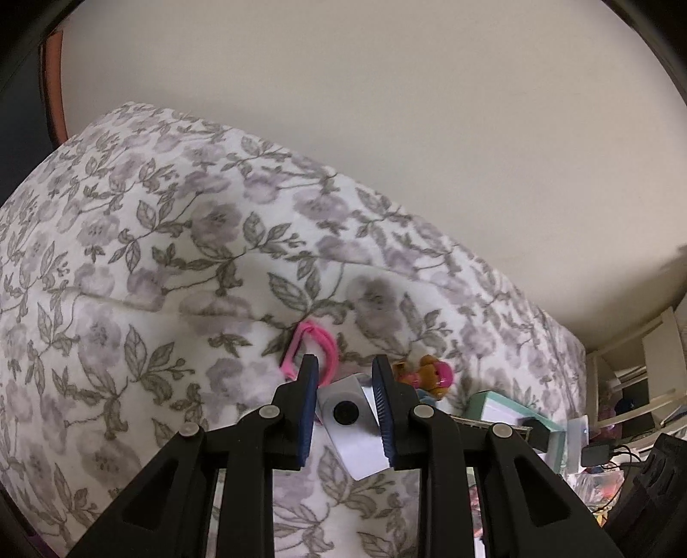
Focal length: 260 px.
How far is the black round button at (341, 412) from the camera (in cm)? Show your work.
Actual size ≈ 1.1 cm
Opposite edges: (332, 412), (359, 412)
Apparent size = 359 − 332 = 27 px
Depth = focal length × actual size ÷ apparent size = 260 × 1.1 ÷ 27 = 10.6 cm
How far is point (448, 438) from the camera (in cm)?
6.4
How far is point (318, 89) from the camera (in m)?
0.306
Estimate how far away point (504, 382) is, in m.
0.306
